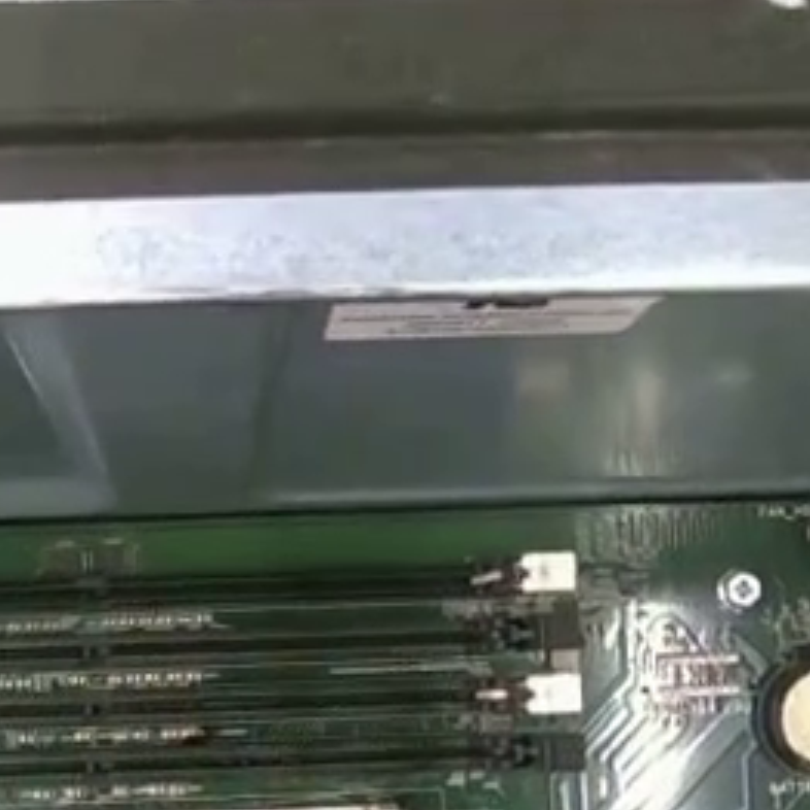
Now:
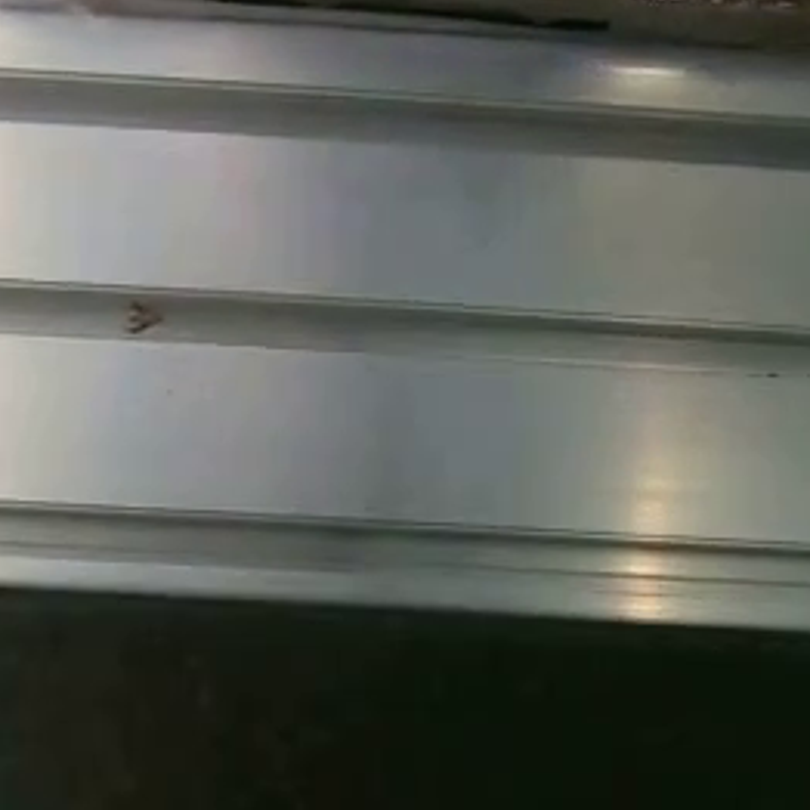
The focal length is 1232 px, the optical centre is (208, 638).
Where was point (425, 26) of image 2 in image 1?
out of view
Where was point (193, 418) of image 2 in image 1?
hidden
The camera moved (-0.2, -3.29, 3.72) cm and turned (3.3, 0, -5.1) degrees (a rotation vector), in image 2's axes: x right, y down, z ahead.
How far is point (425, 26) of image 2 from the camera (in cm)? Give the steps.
In image 1: out of view, so can't triangulate
Estimated depth ≈ 22.3 cm
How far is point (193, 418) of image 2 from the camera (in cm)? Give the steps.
In image 1: hidden, so can't triangulate
Estimated depth ≈ 22.3 cm
